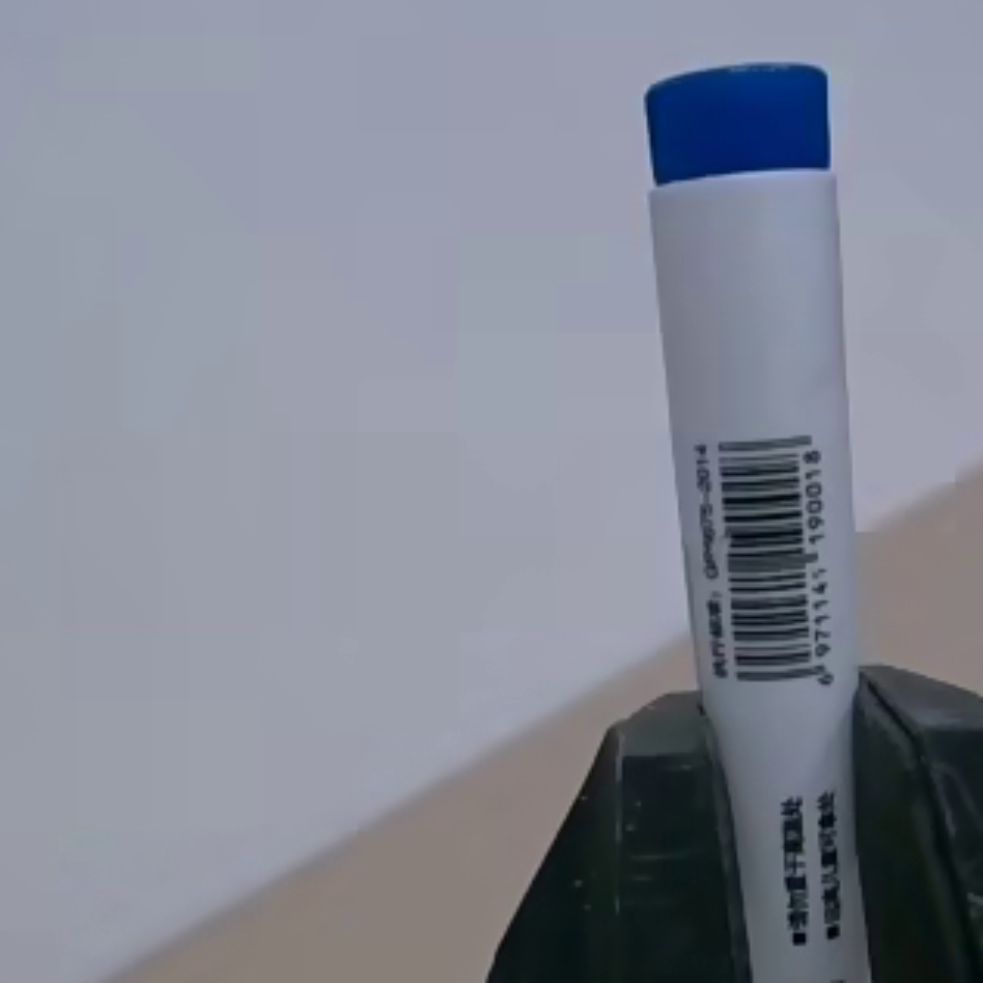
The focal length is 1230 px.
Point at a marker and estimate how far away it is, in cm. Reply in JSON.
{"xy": [741, 200], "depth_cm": 8.0}
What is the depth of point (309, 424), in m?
0.53
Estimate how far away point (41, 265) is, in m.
0.47
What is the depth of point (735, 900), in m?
0.07
